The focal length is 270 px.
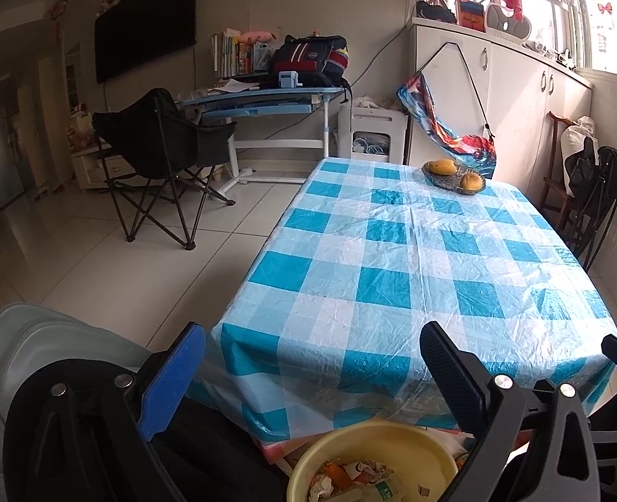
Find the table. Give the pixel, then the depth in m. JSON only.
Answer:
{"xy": [421, 254], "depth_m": 0.309}

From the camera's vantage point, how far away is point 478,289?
0.25 metres

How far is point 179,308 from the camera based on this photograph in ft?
2.64

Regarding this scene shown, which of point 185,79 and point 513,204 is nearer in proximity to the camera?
point 513,204

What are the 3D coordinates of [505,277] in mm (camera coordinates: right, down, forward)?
(242, 34, 263)

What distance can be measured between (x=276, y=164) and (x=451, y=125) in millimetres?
1104

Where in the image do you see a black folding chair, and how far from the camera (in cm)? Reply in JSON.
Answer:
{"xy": [161, 157], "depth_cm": 84.4}

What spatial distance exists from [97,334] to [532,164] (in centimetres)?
194.0

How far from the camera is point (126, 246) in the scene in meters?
1.10

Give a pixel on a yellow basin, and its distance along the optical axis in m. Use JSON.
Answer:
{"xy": [429, 444], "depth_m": 0.261}

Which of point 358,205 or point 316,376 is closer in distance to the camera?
point 316,376

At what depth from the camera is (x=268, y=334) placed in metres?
0.22

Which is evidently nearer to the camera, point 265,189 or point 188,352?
point 188,352

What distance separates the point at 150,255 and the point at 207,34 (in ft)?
4.79

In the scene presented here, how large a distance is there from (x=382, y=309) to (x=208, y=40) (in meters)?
1.92

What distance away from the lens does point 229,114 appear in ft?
3.74

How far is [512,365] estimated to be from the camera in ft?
0.56

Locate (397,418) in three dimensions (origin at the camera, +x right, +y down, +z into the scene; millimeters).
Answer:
(106, 200, 261)

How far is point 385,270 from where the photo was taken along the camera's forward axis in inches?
11.30

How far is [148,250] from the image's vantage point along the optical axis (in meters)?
1.07

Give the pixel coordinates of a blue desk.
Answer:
[260, 97]
